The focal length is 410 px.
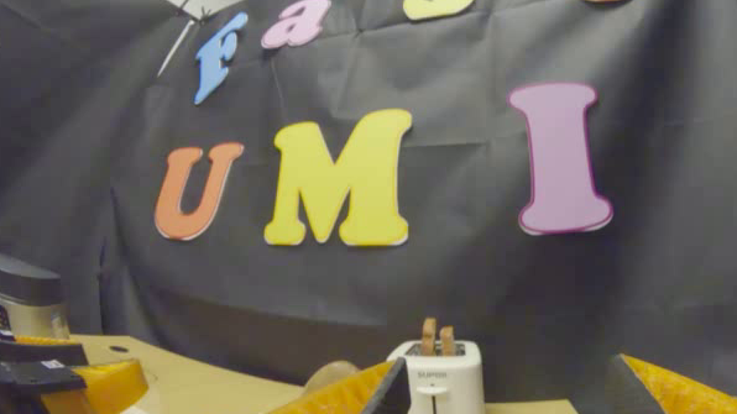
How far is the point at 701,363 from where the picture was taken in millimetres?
428

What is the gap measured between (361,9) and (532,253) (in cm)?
88.9

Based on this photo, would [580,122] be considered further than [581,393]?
Yes

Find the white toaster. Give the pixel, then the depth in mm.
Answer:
(442, 393), 439 mm

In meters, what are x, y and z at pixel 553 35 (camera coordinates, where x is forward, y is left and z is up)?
(0.724, -0.361, 0.420)

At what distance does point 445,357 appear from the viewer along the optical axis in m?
0.50

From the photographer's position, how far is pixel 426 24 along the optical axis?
3.000 ft

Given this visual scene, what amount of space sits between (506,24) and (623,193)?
0.52 metres

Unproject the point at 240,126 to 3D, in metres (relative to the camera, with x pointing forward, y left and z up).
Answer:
(1.096, 0.374, 0.249)

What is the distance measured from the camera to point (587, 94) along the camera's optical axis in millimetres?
640

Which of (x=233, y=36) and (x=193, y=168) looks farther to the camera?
(x=233, y=36)

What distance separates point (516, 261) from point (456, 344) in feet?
0.62

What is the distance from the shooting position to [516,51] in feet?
2.50

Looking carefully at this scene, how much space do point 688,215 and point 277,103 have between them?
99.2 centimetres

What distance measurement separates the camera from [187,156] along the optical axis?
3.862ft

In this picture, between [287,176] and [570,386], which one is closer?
[570,386]

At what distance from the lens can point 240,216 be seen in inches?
38.27

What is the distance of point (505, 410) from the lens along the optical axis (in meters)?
0.58

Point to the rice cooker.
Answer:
(11,294)
